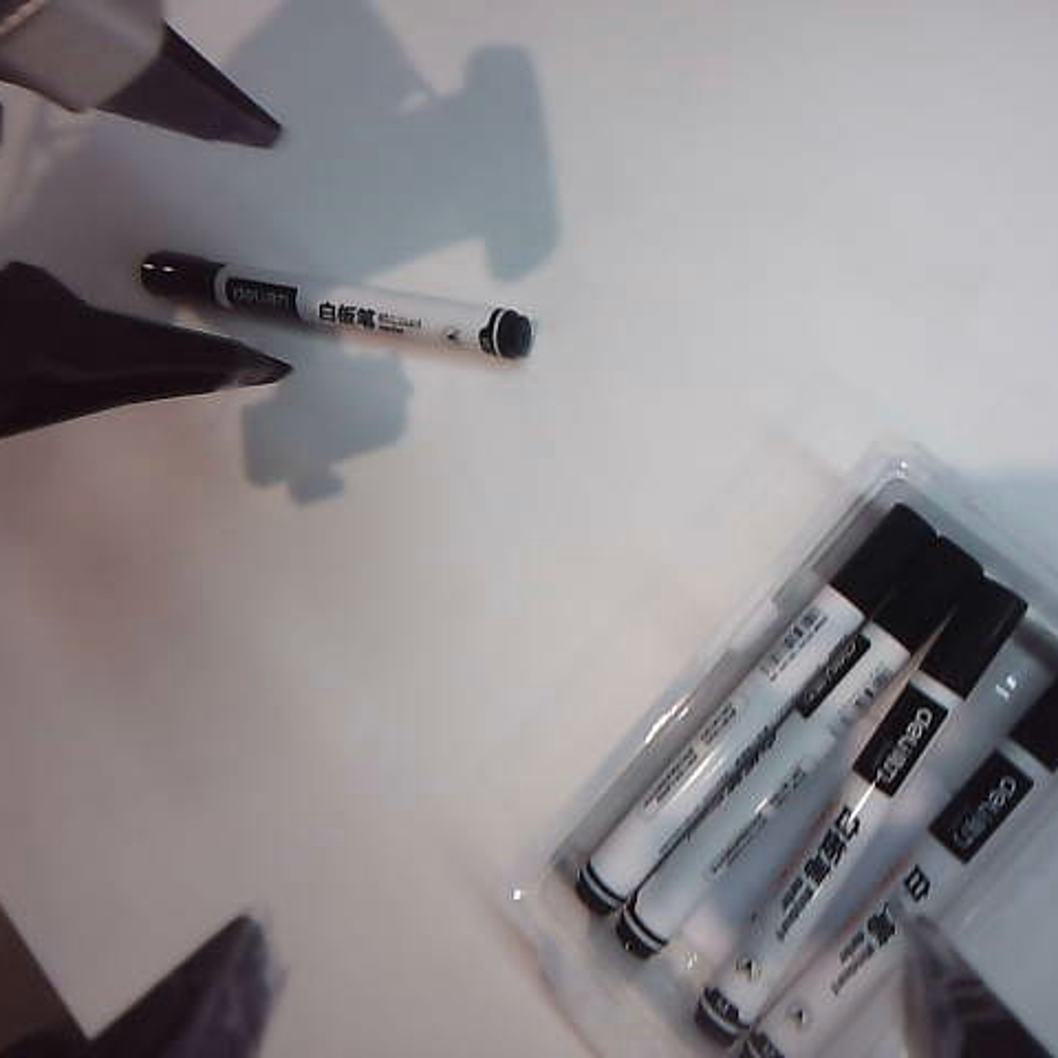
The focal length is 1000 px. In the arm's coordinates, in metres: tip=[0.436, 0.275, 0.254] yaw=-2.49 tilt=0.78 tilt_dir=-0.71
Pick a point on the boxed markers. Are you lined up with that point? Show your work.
Boxed markers: at (805, 750)
Where the gripper would land if lowered vertically: (782, 802)
Gap right in the image ≈ 0.007 m
Gap up in the image ≈ 0.014 m
Image right, in the arm's axes = (cos(yaw), sin(yaw)) = (cos(-2.49), sin(-2.49)) = (-0.795, -0.606)
Image up, in the arm's axes = (-sin(yaw), cos(yaw)) = (0.606, -0.795)
Move = gap right × image right + gap up × image up = 0.007 × (-0.795, -0.606) + 0.014 × (0.606, -0.795) = (0.003, -0.015) m
Goal = tip + move = (0.436, 0.275) + (0.003, -0.015) = (0.439, 0.260) m
Length of the move = √(0.003² + (-0.015)²) = 0.015 m
Lined up (within 0.02 m)? 0.015 < 0.02, so yes
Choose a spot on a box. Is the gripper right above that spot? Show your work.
Box: at (1019, 657)
Where the gripper would land if lowered vertically: (782, 802)
Gap right in the image ≈ 0.065 m
Gap up in the image ≈ 0.040 m
Image right, in the arm's axes = (cos(yaw), sin(yaw)) = (cos(-2.49), sin(-2.49)) = (-0.795, -0.606)
Image up, in the arm's axes = (-sin(yaw), cos(yaw)) = (0.606, -0.795)
Move = gap right × image right + gap up × image up = 0.065 × (-0.795, -0.606) + 0.040 × (0.606, -0.795) = (-0.027, -0.071) m
Goal = tip + move = (0.436, 0.275) + (-0.027, -0.071) = (0.409, 0.204) m
Length of the move = √((-0.027)² + (-0.071)²) = 0.076 m
Lined up (within 0.02 m)? 0.076 ≥ 0.02, so no
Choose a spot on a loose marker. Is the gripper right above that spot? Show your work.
Loose marker: at (333, 311)
Where the gripper would land if lowered vertically: (782, 802)
Gap right in the image ≈ -0.150 m
Gap up in the image ≈ 0.153 m
Image right, in the arm's axes = (cos(yaw), sin(yaw)) = (cos(-2.49), sin(-2.49)) = (-0.795, -0.606)
Image up, in the arm's axes = (-sin(yaw), cos(yaw)) = (0.606, -0.795)
Move = gap right × image right + gap up × image up = -0.150 × (-0.795, -0.606) + 0.153 × (0.606, -0.795) = (0.212, -0.031) m
Goal = tip + move = (0.436, 0.275) + (0.212, -0.031) = (0.648, 0.244) m
Length of the move = √(0.212² + (-0.031)²) = 0.214 m
Lined up (within 0.02 m)? 0.214 ≥ 0.02, so no
